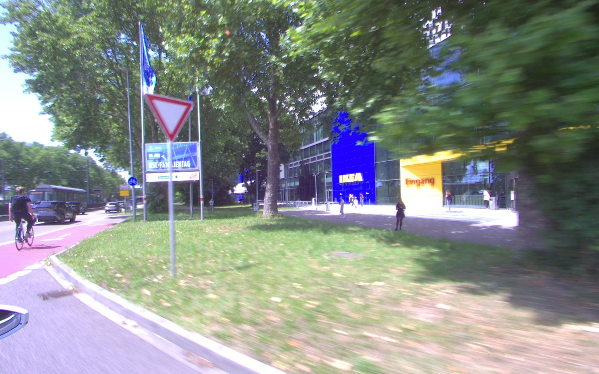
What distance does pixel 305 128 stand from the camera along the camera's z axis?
68.1ft

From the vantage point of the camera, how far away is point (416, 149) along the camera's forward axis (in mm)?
4241

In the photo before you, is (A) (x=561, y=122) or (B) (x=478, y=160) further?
(B) (x=478, y=160)

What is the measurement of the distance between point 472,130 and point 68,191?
51934 mm

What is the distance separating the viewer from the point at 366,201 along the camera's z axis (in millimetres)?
40268

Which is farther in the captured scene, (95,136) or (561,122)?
(95,136)

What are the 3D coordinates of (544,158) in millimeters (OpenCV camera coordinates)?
(3111, -417, 3901)

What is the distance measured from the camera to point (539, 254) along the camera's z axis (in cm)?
469

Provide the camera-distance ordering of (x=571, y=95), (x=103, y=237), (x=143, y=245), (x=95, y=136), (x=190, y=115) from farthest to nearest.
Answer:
(x=95, y=136) > (x=103, y=237) > (x=143, y=245) > (x=190, y=115) > (x=571, y=95)

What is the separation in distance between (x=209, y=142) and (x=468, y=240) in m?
23.3

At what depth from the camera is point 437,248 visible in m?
8.12

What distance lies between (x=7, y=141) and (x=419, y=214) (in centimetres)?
9207

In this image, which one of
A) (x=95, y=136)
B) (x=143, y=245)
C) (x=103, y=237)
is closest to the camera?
(x=143, y=245)

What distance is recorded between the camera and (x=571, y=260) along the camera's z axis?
398cm

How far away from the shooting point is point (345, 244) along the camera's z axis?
7.84m

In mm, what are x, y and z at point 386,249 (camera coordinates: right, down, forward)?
(2263, 1438, 8053)

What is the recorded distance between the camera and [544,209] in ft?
13.2

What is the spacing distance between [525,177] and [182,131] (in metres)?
5.84

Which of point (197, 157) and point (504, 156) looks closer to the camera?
point (504, 156)

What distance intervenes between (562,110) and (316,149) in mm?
51044

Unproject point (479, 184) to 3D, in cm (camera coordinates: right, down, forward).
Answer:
(3448, -150, 5885)

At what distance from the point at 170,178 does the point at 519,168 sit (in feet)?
55.4

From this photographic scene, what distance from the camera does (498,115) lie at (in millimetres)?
3704
